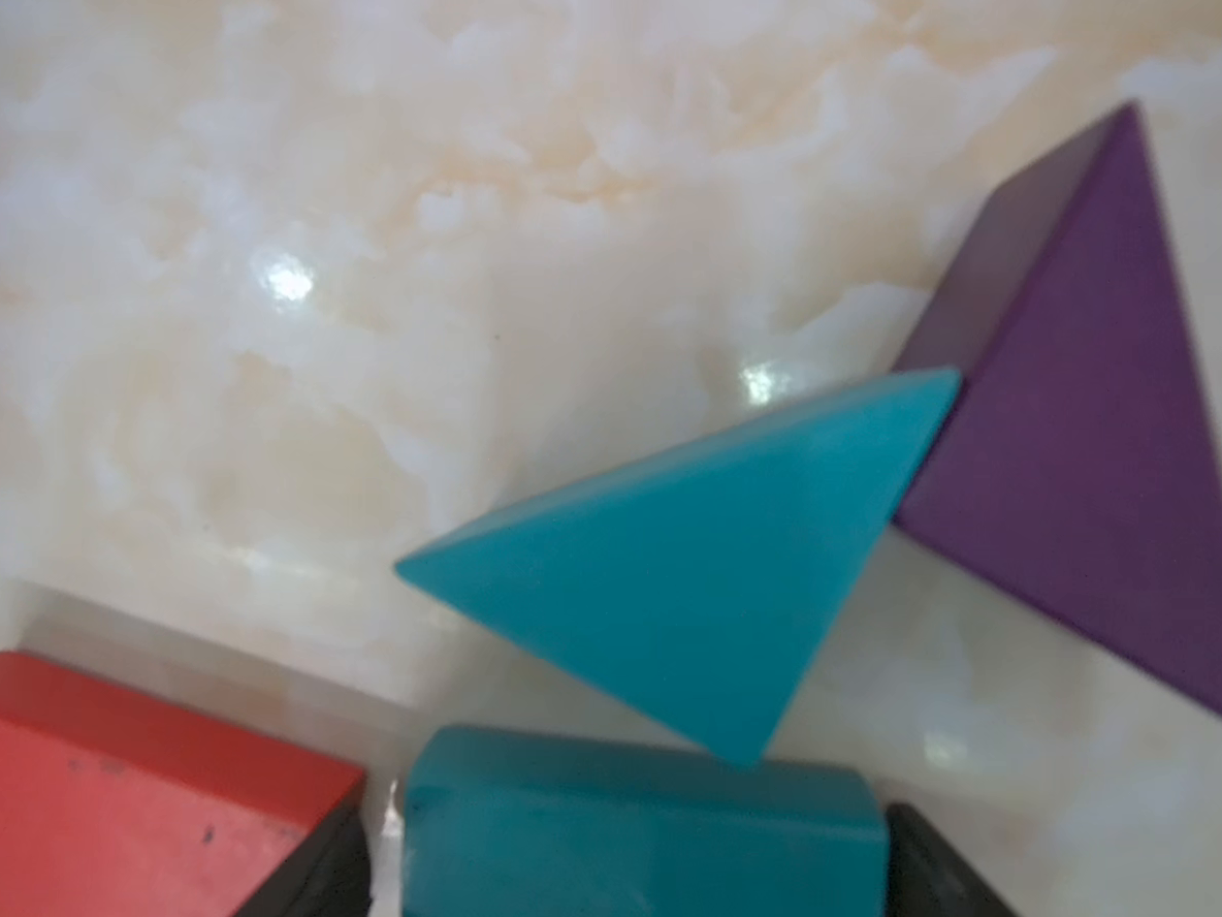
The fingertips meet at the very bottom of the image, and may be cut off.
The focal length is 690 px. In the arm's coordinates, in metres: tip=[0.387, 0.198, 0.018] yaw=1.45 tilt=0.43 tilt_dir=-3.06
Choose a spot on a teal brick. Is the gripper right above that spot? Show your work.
Teal brick: pixel (640, 897)
Where the gripper would land: (624, 855)
Offset right in the image ≈ 0.003 m
Offset up in the image ≈ 0.000 m
Image right, in the arm's axes = (cos(yaw), sin(yaw)) = (cos(1.45), sin(1.45)) = (0.121, 0.993)
Image up, in the arm's axes = (-sin(yaw), cos(yaw)) = (-0.993, 0.121)
Move = offset right × image right + offset up × image up = 0.003 × (0.121, 0.993) + 0.000 × (-0.993, 0.121) = (0.000, 0.003) m
Goal = tip + move = (0.387, 0.198) + (0.000, 0.003) = (0.387, 0.201) m
Length of the move = √(0.000² + 0.003²) = 0.003 m
Lined up (within 0.02 m)? 0.003 < 0.02, so yes
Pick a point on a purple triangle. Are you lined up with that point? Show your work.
Purple triangle: pixel (1091, 433)
Where the gripper would land: (624, 855)
Offset right in the image ≈ 0.046 m
Offset up in the image ≈ 0.055 m
Image right, in the arm's axes = (cos(yaw), sin(yaw)) = (cos(1.45), sin(1.45)) = (0.121, 0.993)
Image up, in the arm's axes = (-sin(yaw), cos(yaw)) = (-0.993, 0.121)
Move = offset right × image right + offset up × image up = 0.046 × (0.121, 0.993) + 0.055 × (-0.993, 0.121) = (-0.049, 0.052) m
Goal = tip + move = (0.387, 0.198) + (-0.049, 0.052) = (0.338, 0.250) m
Length of the move = √((-0.049)² + 0.052²) = 0.071 m
Lined up (within 0.02 m)? 0.071 ≥ 0.02, so no
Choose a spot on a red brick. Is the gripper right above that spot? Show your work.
Red brick: pixel (104, 808)
Where the gripper would land: (624, 855)
Offset right in the image ≈ -0.069 m
Offset up in the image ≈ 0.007 m
Image right, in the arm's axes = (cos(yaw), sin(yaw)) = (cos(1.45), sin(1.45)) = (0.121, 0.993)
Image up, in the arm's axes = (-sin(yaw), cos(yaw)) = (-0.993, 0.121)
Move = offset right × image right + offset up × image up = -0.069 × (0.121, 0.993) + 0.007 × (-0.993, 0.121) = (-0.015, -0.068) m
Goal = tip + move = (0.387, 0.198) + (-0.015, -0.068) = (0.372, 0.130) m
Length of the move = √((-0.015)² + (-0.068)²) = 0.070 m
Lined up (within 0.02 m)? 0.070 ≥ 0.02, so no
